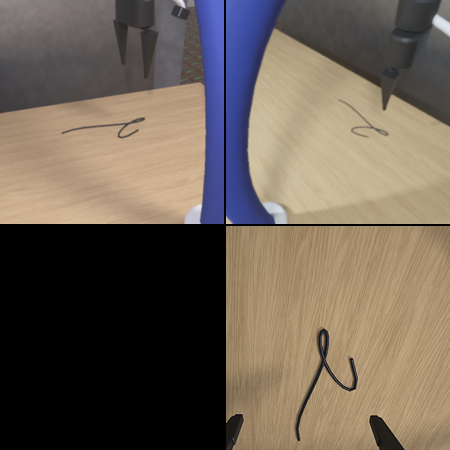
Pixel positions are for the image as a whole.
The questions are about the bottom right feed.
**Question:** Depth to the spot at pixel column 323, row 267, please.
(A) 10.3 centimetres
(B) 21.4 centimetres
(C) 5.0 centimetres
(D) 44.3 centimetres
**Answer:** B

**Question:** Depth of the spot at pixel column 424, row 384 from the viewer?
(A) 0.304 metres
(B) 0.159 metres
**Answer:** A

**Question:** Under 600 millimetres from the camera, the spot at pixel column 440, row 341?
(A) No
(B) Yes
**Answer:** B

